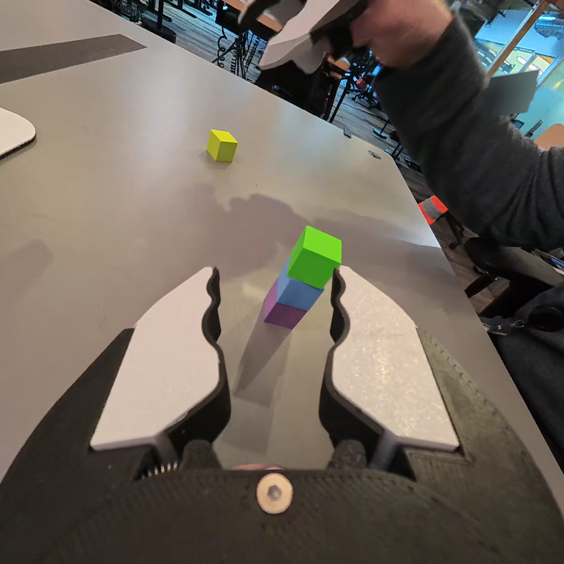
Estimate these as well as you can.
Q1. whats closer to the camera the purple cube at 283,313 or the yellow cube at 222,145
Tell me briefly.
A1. Closer: the purple cube

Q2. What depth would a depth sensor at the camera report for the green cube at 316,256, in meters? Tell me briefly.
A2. Estimated at 0.172 meters.

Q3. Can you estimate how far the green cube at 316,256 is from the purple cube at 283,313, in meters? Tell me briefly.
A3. Close to 0.058 meters.

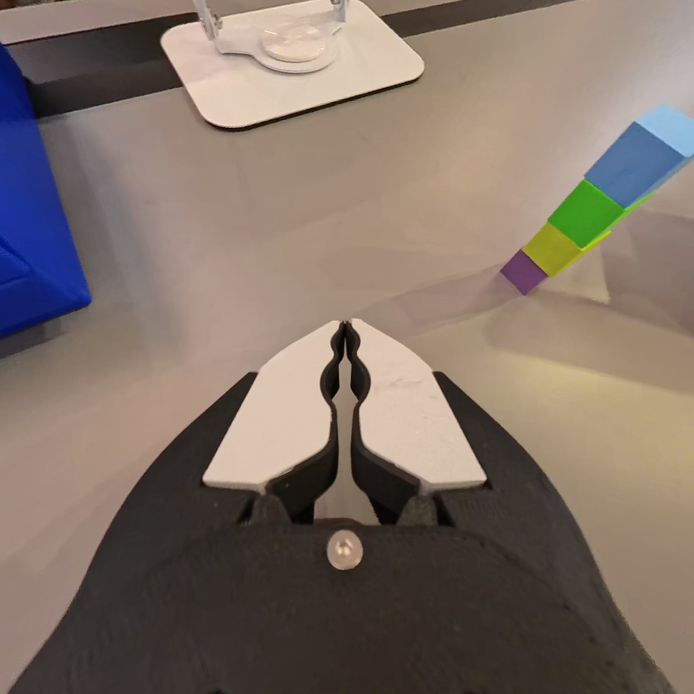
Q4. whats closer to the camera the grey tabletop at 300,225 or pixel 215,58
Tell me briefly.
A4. Closer: the grey tabletop at 300,225

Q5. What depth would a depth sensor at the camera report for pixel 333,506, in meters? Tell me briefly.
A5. Estimated at 0.153 meters.

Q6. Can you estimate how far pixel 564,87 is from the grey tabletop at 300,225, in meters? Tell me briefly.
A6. Close to 0.324 meters.

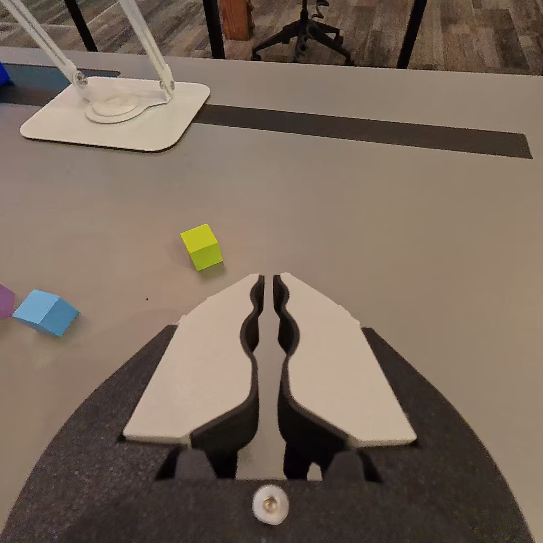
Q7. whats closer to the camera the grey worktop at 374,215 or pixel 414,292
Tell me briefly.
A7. Closer: pixel 414,292

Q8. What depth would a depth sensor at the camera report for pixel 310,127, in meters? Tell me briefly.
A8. Estimated at 0.393 meters.

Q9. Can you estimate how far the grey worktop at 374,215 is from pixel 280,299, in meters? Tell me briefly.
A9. Close to 0.210 meters.

